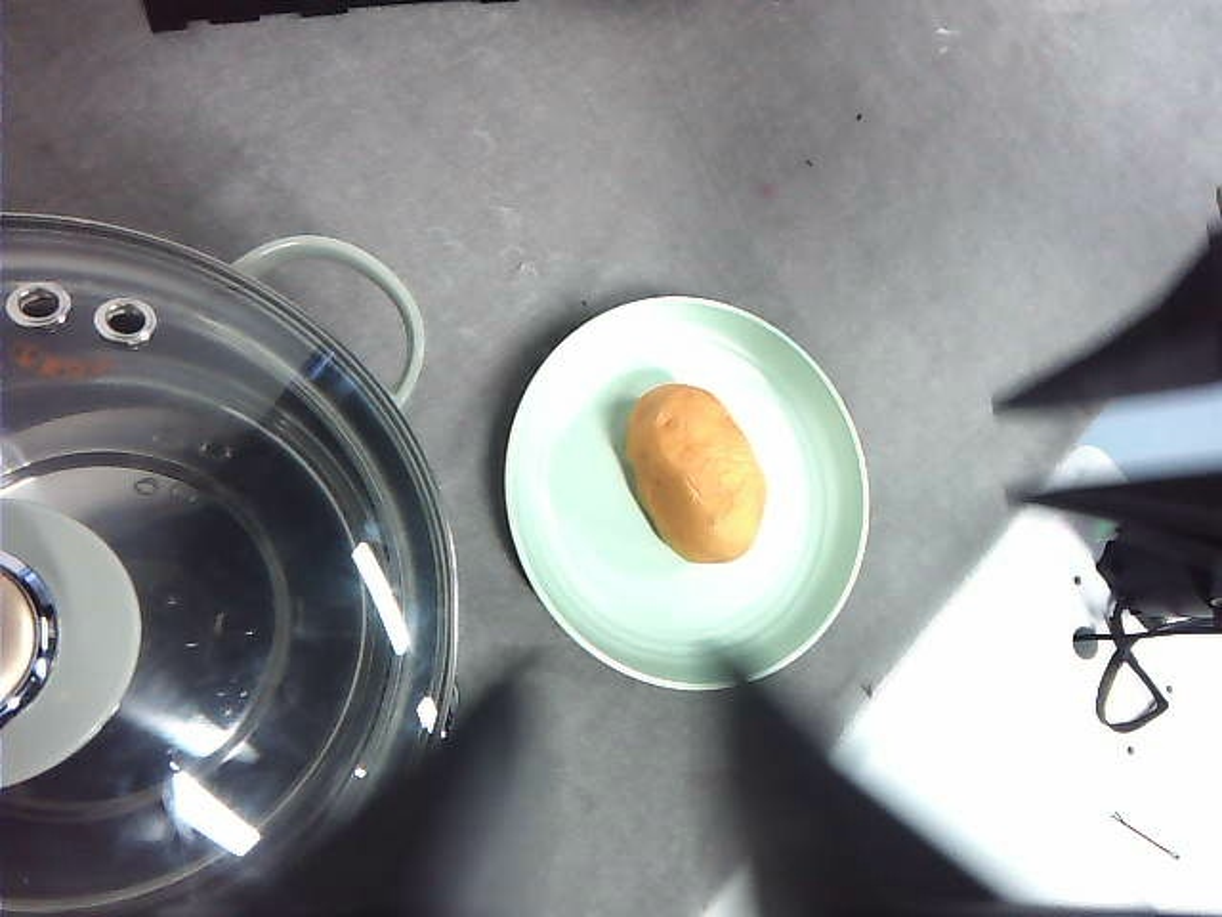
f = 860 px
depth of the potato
The depth is 0.415 m.
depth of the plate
The depth is 0.441 m.
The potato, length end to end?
I'd put the potato at 0.094 m.
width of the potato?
0.064 m wide.
